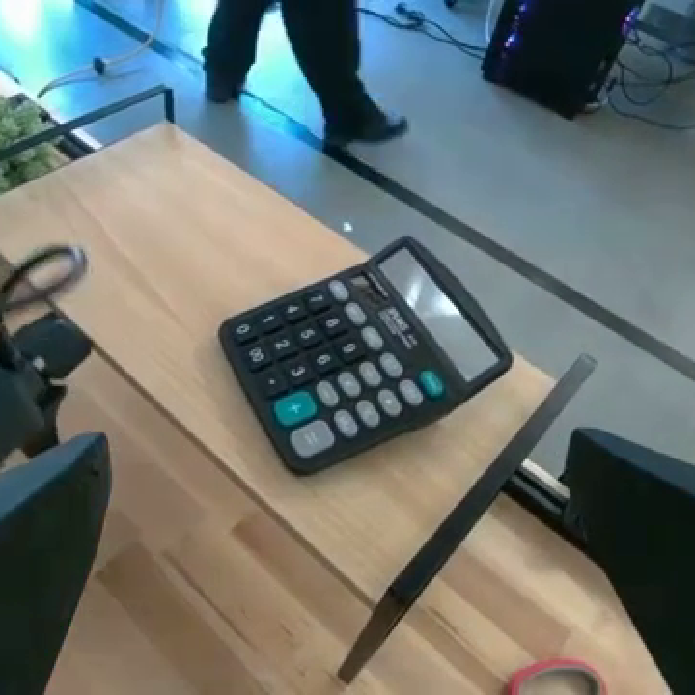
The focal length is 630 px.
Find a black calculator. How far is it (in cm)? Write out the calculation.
Position in the image: (367, 350)
Opposite edges: (252, 407), (475, 302)
Size in the image = √((475 - 252)² + (407 - 302)²) = 246 px
Actual size ≈ 15.5 cm
Distance from the camera = focal length · actual size / size in the image = 630 · 15.5 / 246 = 39.7 cm
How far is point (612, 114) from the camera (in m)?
3.047
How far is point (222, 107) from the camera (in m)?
2.733
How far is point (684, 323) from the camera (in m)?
2.159
